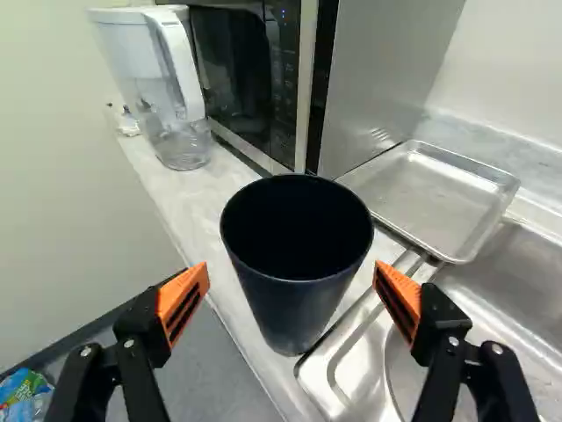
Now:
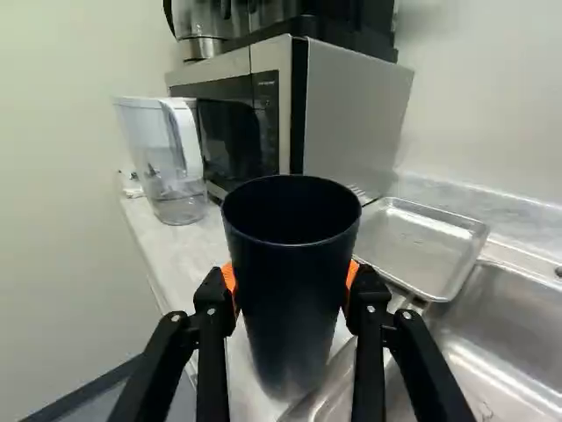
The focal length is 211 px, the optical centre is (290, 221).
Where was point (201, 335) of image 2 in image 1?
on the gripper
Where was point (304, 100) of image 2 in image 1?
[334, 11]
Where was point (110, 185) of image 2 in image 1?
[102, 121]
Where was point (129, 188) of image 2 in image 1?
[124, 125]
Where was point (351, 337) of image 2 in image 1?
[364, 291]
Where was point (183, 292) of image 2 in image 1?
[199, 245]
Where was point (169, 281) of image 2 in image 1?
[182, 232]
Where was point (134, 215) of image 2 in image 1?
[135, 158]
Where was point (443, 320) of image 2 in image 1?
[449, 271]
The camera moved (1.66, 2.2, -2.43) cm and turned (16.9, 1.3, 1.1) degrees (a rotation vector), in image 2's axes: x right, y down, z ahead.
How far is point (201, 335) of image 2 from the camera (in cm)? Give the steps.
In image 1: it moves with the camera, so can't triangulate
Depth by eye ~ 11.0 cm
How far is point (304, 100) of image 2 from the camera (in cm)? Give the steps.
In image 1: (334, 11)
Lens distortion: too large to triangulate
Depth by eye ~ 28.2 cm
